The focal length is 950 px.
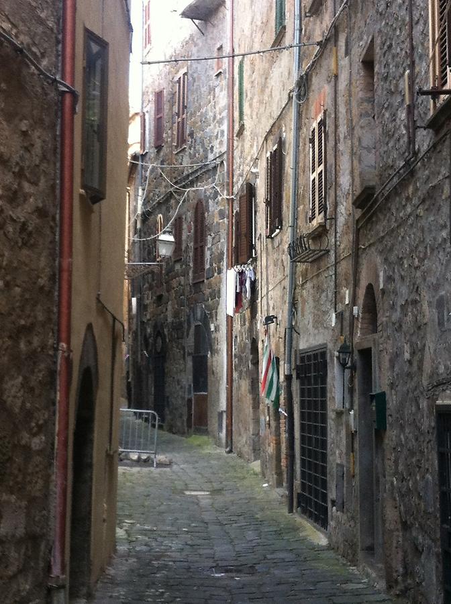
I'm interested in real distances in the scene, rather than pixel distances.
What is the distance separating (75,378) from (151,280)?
20.8 meters

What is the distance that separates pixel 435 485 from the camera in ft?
20.8

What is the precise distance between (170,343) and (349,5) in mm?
15432

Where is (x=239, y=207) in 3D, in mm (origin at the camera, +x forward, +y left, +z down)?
(18219, -265, -1830)

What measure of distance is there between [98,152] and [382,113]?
266cm

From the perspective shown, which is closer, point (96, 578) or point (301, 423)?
point (96, 578)

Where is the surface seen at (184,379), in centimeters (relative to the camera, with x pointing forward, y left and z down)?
(2262, 97, 185)

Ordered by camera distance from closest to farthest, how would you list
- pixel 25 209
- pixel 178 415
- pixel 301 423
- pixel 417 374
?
pixel 25 209, pixel 417 374, pixel 301 423, pixel 178 415

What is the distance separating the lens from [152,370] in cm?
2595

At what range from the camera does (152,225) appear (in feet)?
88.1

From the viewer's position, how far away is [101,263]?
7.74m

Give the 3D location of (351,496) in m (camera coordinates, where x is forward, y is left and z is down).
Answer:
(9.26, -1.23, 1.91)

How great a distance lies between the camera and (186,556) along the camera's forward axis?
938 cm

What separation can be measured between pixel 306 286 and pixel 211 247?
9419 millimetres

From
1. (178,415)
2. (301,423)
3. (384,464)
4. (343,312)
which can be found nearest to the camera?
(384,464)

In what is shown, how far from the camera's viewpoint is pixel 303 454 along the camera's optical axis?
12055mm

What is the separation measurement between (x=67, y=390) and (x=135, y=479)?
32.4ft

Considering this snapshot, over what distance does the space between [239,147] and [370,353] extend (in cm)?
1090

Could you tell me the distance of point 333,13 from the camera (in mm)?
10547

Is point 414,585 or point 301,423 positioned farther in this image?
point 301,423

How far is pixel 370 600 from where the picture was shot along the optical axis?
7441 mm

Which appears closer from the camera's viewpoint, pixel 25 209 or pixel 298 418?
pixel 25 209

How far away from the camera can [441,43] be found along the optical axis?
6227 millimetres
